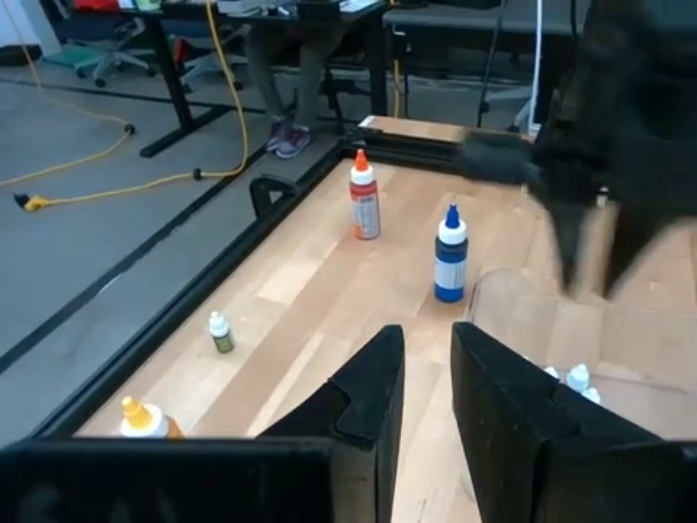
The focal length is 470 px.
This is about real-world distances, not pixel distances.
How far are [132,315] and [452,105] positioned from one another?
226.4 cm

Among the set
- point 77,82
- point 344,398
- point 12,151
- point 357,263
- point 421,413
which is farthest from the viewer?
point 77,82

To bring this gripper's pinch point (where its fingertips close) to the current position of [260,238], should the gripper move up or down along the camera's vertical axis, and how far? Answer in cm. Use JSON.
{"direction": "up", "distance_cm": 5.1}

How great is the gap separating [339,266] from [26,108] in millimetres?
3957

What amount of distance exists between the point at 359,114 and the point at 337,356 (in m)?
2.762

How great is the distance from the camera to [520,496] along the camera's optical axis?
64 millimetres

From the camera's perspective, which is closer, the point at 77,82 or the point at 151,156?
the point at 151,156

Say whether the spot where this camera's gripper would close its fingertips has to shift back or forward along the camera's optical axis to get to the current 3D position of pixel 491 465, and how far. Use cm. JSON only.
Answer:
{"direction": "back", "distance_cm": 3.3}

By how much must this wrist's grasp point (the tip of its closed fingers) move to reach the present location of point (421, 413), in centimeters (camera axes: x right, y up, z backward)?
(4.9, -12.0, -32.1)

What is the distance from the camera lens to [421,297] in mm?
552

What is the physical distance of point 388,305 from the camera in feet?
1.789

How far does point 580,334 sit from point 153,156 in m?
2.856

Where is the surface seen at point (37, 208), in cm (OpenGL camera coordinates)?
(-155.1, 26.4, -247.1)

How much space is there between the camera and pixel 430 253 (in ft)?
2.027

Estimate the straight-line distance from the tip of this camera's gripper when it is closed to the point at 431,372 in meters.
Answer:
0.375

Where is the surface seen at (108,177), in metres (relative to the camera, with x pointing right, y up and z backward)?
(-1.311, 0.457, -2.686)

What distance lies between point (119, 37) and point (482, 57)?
3.795 meters

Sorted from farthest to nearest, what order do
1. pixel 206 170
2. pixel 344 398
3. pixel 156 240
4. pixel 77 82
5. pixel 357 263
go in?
pixel 77 82 > pixel 206 170 > pixel 156 240 > pixel 357 263 > pixel 344 398

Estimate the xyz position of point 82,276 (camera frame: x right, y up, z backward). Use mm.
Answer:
(-1087, -64, -2012)

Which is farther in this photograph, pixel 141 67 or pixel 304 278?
pixel 141 67

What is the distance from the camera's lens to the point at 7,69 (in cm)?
436.0

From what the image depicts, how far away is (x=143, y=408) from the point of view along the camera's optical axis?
32.8cm

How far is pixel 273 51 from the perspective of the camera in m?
2.657

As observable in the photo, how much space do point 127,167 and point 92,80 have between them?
1790 millimetres

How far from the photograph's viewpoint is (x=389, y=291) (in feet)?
1.856

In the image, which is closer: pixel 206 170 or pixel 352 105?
pixel 206 170

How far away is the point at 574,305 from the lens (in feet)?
1.716
